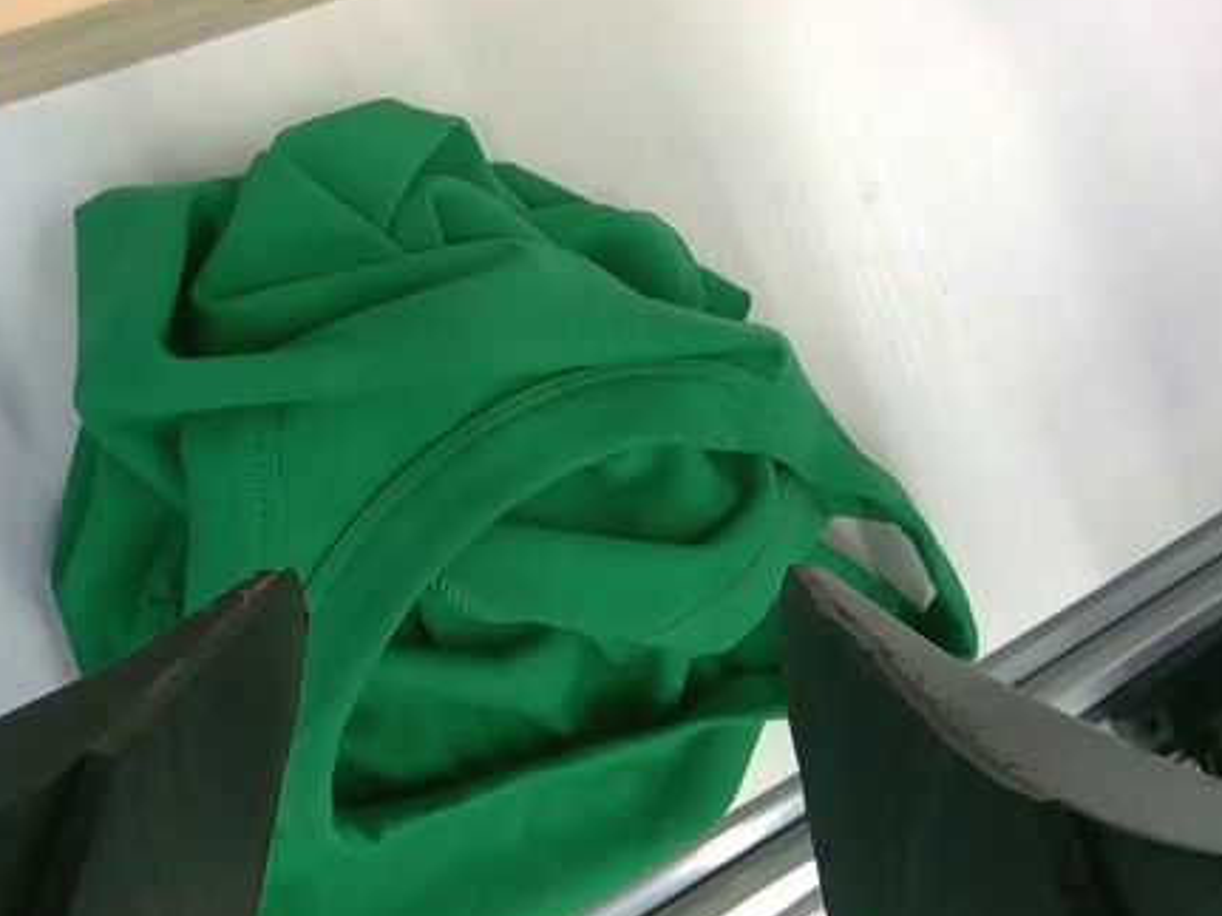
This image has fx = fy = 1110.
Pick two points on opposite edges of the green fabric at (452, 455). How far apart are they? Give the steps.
Real size ≈ 23.8 cm
Opposite edges: (318, 121), (625, 884)
Size in pixels = sqrt((625 - 318)^2 + (884 - 121)^2) = 822 px
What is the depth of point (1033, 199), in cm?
41.5
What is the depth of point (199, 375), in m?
0.25
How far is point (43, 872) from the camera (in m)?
0.07
